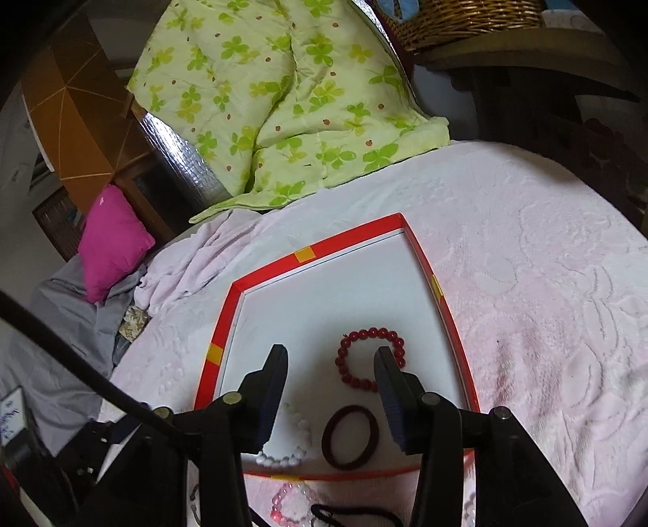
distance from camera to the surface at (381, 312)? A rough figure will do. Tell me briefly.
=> Approximately 9 inches.
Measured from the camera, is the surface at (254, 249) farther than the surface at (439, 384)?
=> Yes
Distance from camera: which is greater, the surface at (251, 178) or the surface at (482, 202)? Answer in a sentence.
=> My answer is the surface at (251, 178).
